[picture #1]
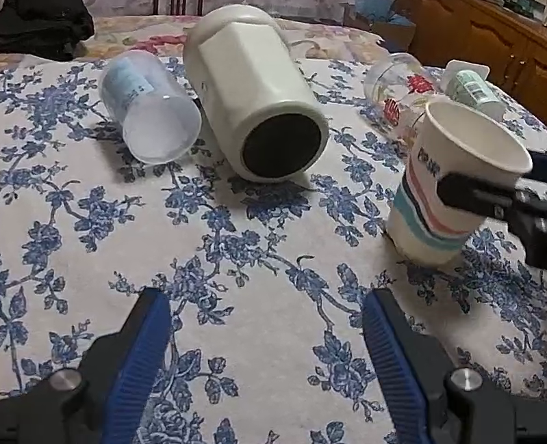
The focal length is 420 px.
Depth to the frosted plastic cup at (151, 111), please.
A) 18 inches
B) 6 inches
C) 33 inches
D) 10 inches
D
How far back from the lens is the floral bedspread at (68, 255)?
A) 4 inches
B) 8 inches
B
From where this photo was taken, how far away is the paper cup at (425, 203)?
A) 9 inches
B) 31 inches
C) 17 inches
A
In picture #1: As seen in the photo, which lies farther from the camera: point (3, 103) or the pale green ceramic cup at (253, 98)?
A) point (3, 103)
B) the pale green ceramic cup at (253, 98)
A
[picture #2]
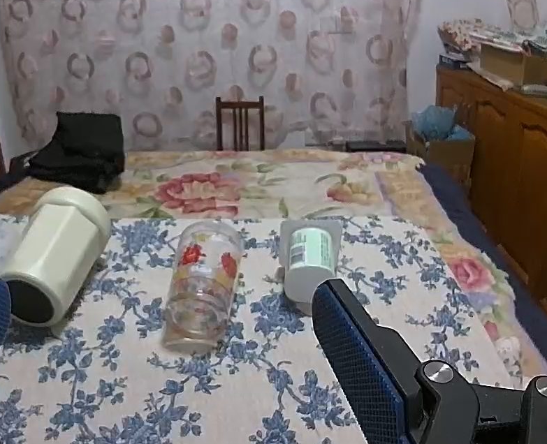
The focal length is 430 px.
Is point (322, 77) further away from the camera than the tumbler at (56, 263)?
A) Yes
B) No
A
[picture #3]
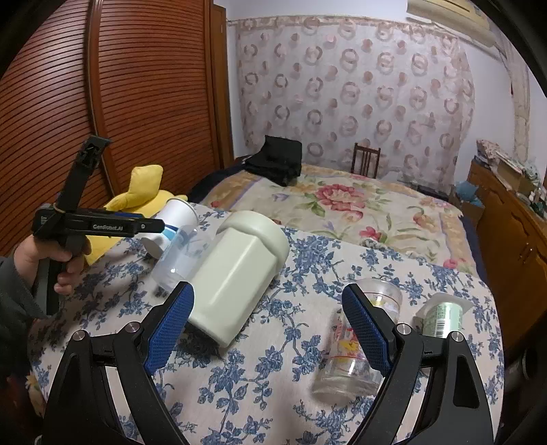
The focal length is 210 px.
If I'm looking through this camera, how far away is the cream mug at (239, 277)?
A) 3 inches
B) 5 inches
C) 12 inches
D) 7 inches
D
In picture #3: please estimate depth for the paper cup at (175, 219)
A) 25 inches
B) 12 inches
B
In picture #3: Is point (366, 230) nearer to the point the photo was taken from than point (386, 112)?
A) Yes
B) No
A
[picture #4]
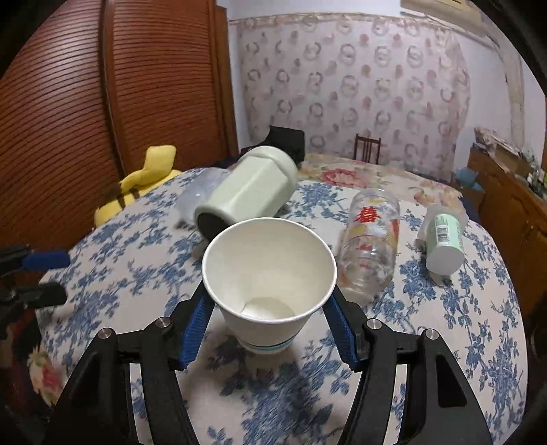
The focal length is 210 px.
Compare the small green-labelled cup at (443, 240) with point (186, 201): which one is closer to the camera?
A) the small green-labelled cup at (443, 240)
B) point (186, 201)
A
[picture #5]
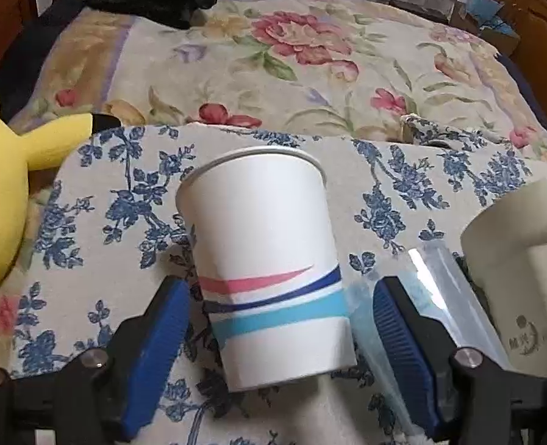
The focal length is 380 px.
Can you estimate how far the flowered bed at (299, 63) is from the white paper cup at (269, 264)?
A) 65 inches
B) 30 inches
B
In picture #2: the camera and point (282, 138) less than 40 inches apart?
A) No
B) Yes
A
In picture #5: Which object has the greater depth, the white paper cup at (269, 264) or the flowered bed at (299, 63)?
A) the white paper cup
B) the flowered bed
B
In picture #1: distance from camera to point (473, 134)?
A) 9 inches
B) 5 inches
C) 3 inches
A
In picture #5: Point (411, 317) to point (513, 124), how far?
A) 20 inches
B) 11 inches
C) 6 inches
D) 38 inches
D
